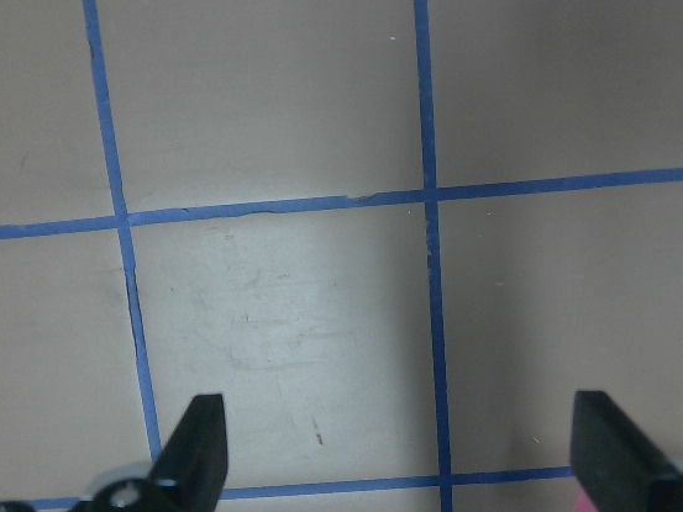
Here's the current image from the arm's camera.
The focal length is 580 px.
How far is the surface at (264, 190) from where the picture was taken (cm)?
44.1

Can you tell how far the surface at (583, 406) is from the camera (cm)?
13.5

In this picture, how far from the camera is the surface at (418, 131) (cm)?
42.8

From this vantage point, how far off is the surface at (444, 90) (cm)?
42.2

